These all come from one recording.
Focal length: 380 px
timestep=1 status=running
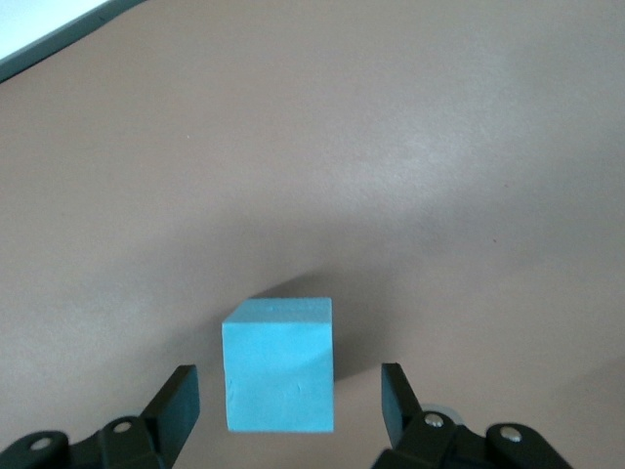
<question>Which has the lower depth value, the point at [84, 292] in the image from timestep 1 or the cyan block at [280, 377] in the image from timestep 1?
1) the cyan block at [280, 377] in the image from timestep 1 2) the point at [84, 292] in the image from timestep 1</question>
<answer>1</answer>
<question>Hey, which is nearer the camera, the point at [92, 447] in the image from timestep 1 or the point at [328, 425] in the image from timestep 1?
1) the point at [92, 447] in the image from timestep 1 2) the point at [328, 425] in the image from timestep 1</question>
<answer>1</answer>
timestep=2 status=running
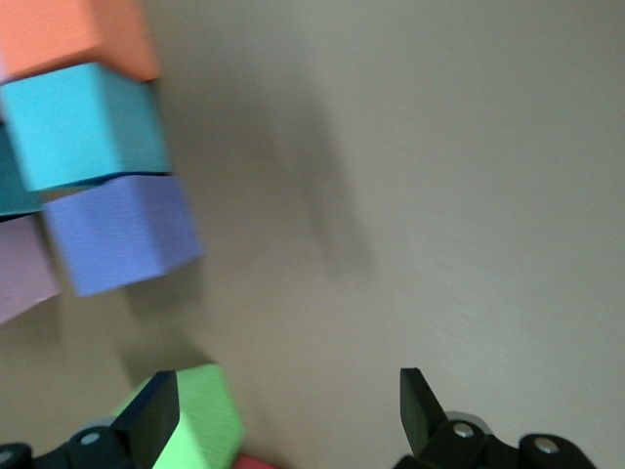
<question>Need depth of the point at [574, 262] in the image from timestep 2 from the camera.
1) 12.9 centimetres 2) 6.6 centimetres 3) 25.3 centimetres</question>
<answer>3</answer>
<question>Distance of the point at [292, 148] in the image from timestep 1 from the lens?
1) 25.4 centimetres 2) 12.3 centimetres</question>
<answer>1</answer>
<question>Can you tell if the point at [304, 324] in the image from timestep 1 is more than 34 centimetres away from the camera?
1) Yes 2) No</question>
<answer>2</answer>
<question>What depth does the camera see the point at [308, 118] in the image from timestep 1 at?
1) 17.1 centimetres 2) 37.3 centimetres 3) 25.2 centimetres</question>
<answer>3</answer>
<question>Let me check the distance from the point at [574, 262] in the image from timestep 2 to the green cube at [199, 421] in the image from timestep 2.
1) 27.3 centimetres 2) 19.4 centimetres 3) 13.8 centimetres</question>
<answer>1</answer>
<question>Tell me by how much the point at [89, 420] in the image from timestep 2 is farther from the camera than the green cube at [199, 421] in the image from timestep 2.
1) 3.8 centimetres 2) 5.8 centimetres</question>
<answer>2</answer>
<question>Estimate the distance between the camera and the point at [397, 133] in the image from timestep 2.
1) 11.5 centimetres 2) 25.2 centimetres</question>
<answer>2</answer>
